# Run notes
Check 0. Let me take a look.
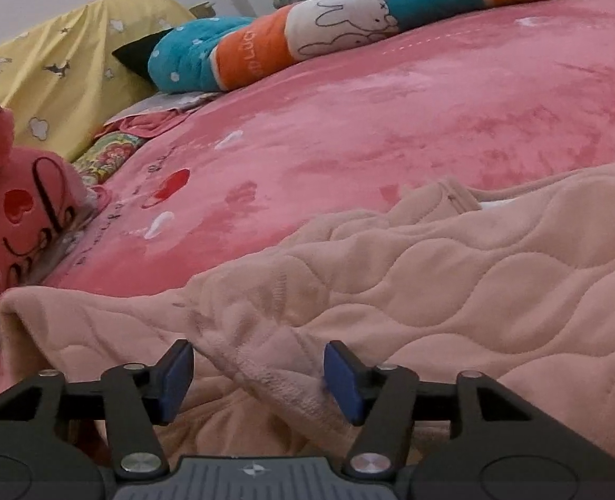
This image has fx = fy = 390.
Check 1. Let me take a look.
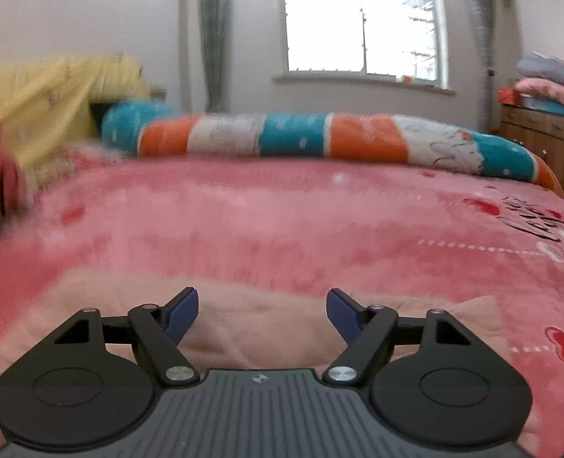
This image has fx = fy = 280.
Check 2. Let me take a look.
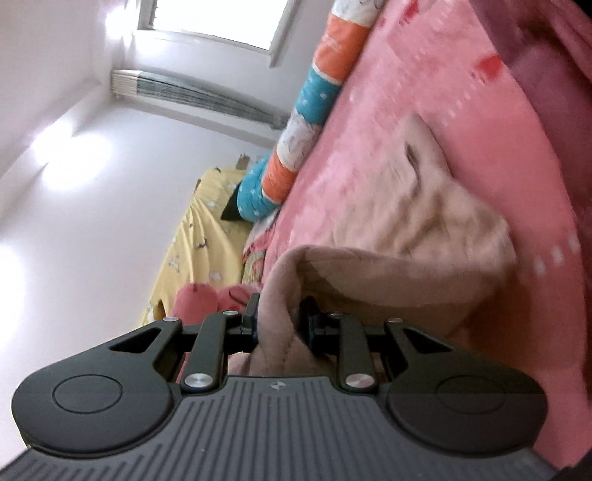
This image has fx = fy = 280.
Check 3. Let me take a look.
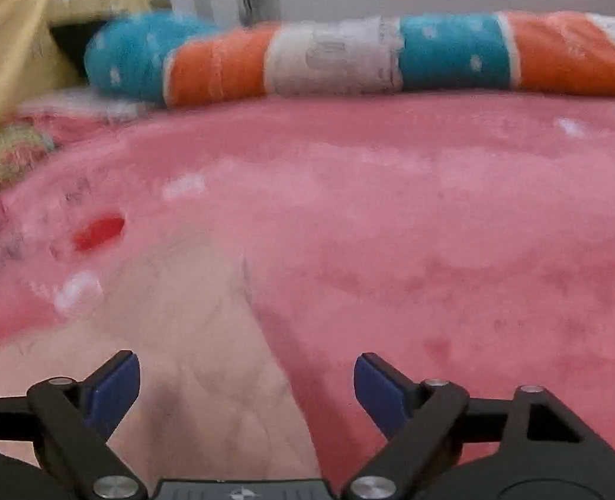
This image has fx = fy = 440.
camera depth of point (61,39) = 100 centimetres
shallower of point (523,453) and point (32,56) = point (523,453)
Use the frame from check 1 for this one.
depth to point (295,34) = 194 centimetres
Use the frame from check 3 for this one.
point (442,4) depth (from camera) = 189 centimetres
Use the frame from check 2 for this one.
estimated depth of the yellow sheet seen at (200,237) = 164 centimetres
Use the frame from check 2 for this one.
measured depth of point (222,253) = 161 centimetres
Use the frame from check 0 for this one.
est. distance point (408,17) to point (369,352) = 66 centimetres
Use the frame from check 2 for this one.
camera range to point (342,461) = 4 centimetres
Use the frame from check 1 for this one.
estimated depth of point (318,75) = 196 centimetres
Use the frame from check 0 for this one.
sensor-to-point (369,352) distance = 13 centimetres
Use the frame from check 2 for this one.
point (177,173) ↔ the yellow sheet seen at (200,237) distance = 78 centimetres
